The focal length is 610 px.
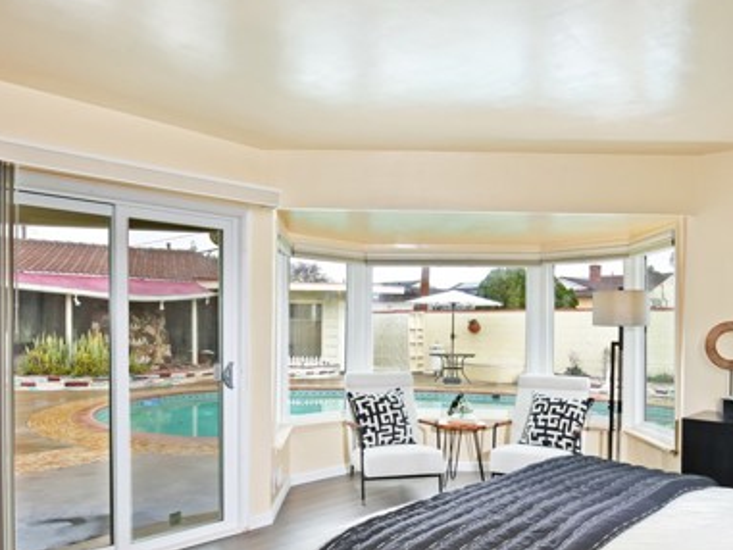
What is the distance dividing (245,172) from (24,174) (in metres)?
1.28

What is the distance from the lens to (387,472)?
444 cm

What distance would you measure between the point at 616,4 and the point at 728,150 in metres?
2.28

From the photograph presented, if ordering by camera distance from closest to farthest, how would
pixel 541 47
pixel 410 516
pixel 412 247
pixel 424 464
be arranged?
pixel 410 516 → pixel 541 47 → pixel 424 464 → pixel 412 247

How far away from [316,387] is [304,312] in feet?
2.24

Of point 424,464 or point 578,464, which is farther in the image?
point 424,464

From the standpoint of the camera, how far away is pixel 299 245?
5.35 meters

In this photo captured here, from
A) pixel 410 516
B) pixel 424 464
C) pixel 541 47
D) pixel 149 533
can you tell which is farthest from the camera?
pixel 424 464

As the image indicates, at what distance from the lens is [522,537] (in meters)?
1.82

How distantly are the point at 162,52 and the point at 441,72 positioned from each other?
3.89 ft

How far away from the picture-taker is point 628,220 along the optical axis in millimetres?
4393

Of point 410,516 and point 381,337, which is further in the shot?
point 381,337

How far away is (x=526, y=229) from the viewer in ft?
16.0

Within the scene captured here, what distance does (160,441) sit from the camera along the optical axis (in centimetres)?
369

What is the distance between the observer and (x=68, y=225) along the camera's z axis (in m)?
3.43

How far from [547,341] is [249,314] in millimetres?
2929

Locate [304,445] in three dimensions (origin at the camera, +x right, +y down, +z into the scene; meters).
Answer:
(-0.52, 1.46, 5.14)

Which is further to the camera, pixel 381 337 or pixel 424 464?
pixel 381 337

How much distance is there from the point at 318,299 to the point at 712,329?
3.21 metres

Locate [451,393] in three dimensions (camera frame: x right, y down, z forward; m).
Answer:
(0.84, 1.17, 5.91)

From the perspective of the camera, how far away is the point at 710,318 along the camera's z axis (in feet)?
12.8

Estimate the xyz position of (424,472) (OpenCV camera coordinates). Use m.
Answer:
(0.44, 1.49, 4.48)

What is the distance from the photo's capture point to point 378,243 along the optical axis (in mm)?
5744
